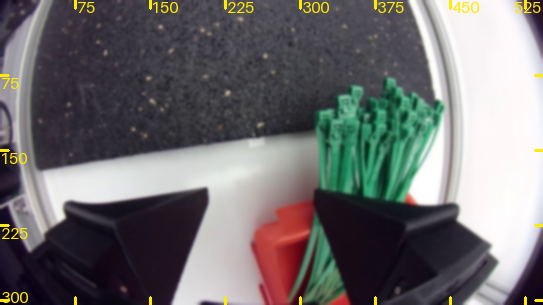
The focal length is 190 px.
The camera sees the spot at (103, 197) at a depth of 0.137m.
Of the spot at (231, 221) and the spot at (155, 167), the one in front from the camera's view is the spot at (155, 167).
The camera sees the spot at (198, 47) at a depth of 0.143m.
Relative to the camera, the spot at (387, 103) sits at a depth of 0.104m.
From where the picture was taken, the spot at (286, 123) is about 0.166m away.
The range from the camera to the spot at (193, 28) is 0.139m.
